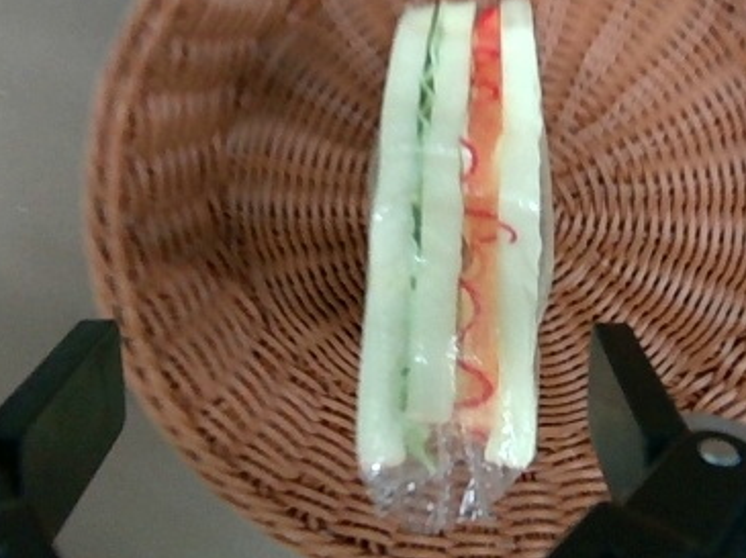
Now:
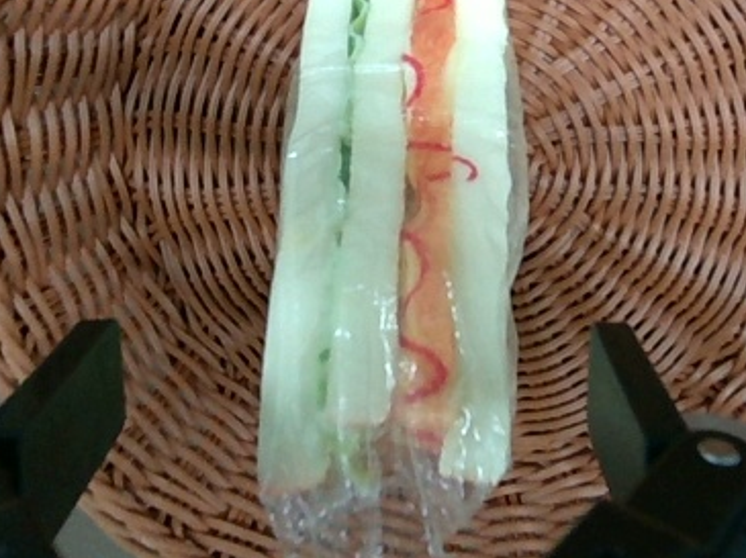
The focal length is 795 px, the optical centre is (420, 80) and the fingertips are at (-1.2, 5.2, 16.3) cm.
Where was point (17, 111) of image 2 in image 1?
[148, 157]
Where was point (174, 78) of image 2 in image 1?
[267, 130]
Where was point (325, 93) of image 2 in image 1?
[402, 168]
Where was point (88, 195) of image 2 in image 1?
[194, 220]
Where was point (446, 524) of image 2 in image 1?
[489, 495]
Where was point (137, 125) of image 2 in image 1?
[234, 166]
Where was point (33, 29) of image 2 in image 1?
[162, 94]
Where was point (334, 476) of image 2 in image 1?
[413, 458]
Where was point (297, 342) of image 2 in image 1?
[385, 362]
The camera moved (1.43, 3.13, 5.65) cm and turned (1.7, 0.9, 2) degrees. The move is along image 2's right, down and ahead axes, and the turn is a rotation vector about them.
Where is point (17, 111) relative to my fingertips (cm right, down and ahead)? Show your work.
Same point in image 1: (148, 157)
Lens distortion: small
With the camera's turn undone = (148, 157) rotated by (-1.7, -0.9, -2) degrees = (136, 191)
Parallax in x = 136 - 17 = 119 px
Pixels from centre = 136 - 420 = -284 px
Depth = (focal length × move right - pixels from centre × move ahead) / parallax = (795 × 1.43 - (-284) × 5.65) / 119 = (1136.85 - (-1604.6)) / 119 = 2741.45 / 119 = 23.0 cm
Right of the camera = (x - centre x) × depth / focal length = (17 - 420) × 23.0 / 795 = -11.7 cm
Down from the camera = (y - centre y) × depth / focal length = (111 - 80) × 23.0 / 795 = 0.9 cm
Offset = (right, down, depth) - fingertips = (-11.7, 0.9, 23.0) - (-1.2, 5.2, 16.3) = (-10.5, -4.3, 6.7) cm
Would closing now pinch that exact spot? no
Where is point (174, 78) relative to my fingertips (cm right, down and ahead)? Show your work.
Same point in image 1: (267, 130)
Lens distortion: small
With the camera's turn undone = (267, 130) rotated by (-1.7, -0.9, -2) degrees = (256, 159)
Parallax in x = 256 - 174 = 82 px
Pixels from centre = 256 - 420 = -164 px
Depth = (focal length × move right - pixels from centre × move ahead) / parallax = (795 × 1.43 - (-164) × 5.65) / 82 = (1136.85 - (-926.6)) / 82 = 2063.45 / 82 = 25.2 cm
Right of the camera = (x - centre x) × depth / focal length = (174 - 420) × 25.2 / 795 = -7.8 cm
Down from the camera = (y - centre y) × depth / focal length = (78 - 80) × 25.2 / 795 = -0.1 cm
Offset = (right, down, depth) - fingertips = (-7.8, -0.1, 25.2) - (-1.2, 5.2, 16.3) = (-6.6, -5.3, 8.9) cm
Would closing now pinch that exact spot? no
